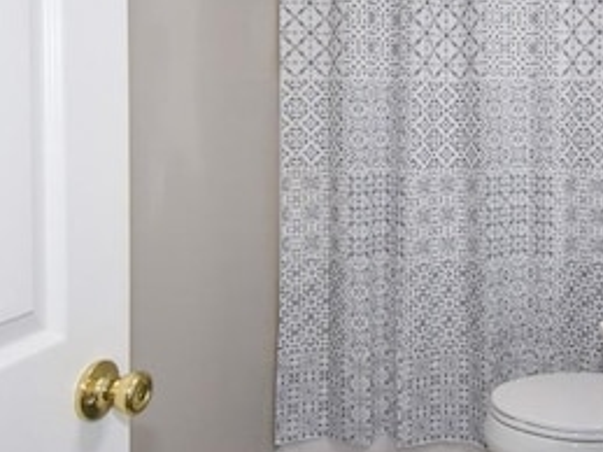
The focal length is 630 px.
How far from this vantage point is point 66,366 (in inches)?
30.3

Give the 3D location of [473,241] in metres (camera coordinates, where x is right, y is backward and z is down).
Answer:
(0.58, -2.08, 0.05)

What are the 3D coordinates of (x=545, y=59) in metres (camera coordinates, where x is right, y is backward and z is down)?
(0.79, -1.89, -0.54)

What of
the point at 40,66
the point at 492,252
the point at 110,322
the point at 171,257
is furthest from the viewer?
the point at 492,252

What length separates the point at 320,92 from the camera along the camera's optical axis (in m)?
2.12

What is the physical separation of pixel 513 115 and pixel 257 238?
0.90m

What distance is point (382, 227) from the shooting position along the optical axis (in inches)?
84.6

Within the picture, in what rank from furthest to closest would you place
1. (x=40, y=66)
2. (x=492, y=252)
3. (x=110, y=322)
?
(x=492, y=252) → (x=110, y=322) → (x=40, y=66)

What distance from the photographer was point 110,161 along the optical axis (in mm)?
804

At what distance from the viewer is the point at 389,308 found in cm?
219

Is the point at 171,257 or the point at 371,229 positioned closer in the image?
the point at 171,257

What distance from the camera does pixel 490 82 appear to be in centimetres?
195

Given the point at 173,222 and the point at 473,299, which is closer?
the point at 173,222

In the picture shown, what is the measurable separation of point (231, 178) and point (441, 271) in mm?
754

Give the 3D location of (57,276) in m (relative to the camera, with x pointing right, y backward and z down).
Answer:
(-0.24, -0.75, 0.04)

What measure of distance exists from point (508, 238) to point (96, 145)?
155cm

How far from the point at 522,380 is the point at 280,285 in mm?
862

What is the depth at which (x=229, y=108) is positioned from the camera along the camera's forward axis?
5.94ft

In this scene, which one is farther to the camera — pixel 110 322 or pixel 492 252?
pixel 492 252

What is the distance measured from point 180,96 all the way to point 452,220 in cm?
98

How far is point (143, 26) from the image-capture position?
136 cm

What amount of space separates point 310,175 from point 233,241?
1.35 feet

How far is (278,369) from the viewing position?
7.58ft
